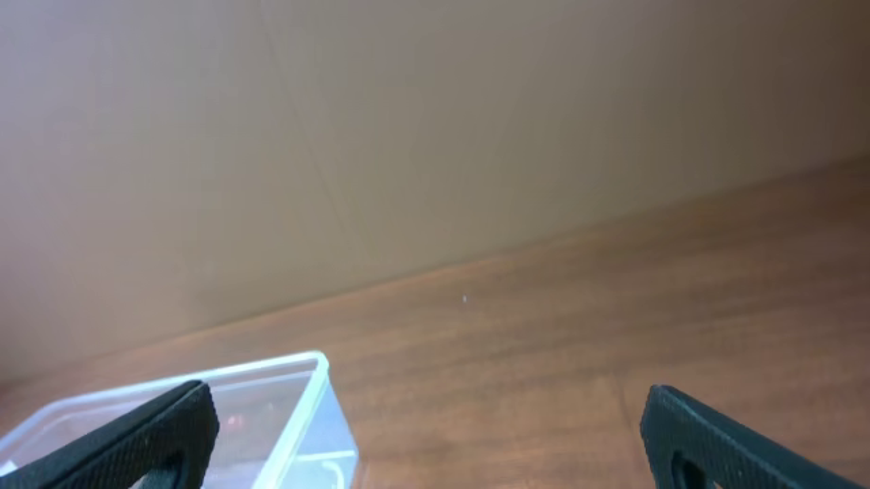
Straight-line range from the fingertips to the container near (x=286, y=447): 19.9cm.
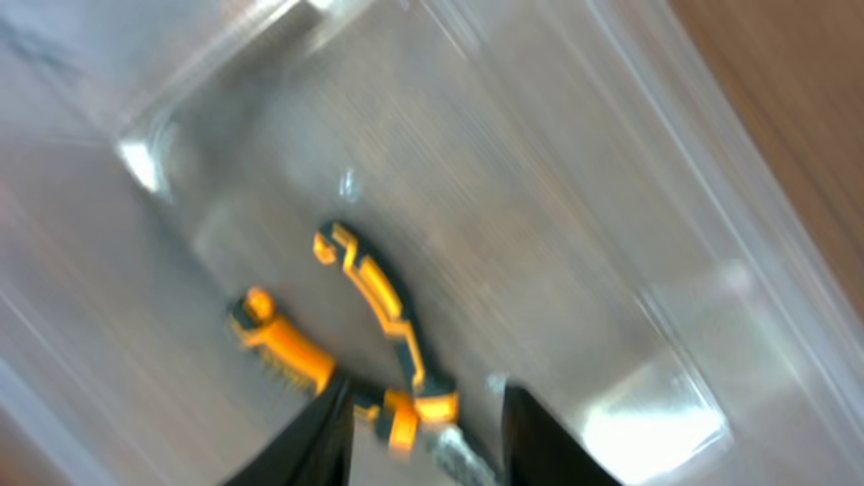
Straight-line range from the fingertips to the pliers near (x=412, y=413): 11.8cm.
